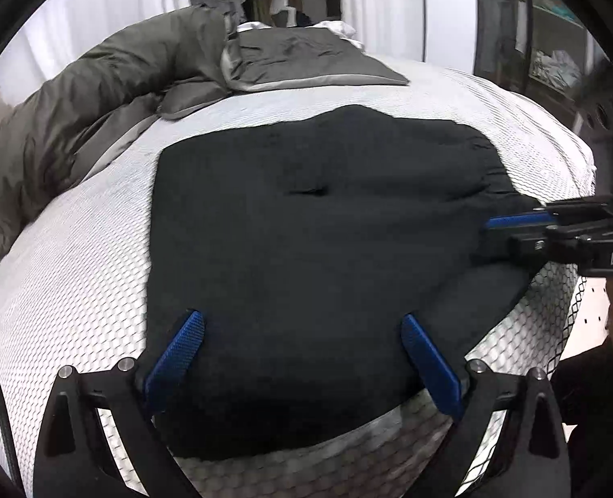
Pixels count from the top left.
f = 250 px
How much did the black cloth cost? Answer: Can't tell from the photo.
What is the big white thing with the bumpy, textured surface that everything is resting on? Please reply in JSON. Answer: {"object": "mattress"}
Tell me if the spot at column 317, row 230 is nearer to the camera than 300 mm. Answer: Yes
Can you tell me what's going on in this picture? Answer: Black gripper jaws with blue pads are at a piece of black fabric lying on a white textured mattress, with grey bedding bunched up behind it.
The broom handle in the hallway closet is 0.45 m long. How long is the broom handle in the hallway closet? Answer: 0.45 m
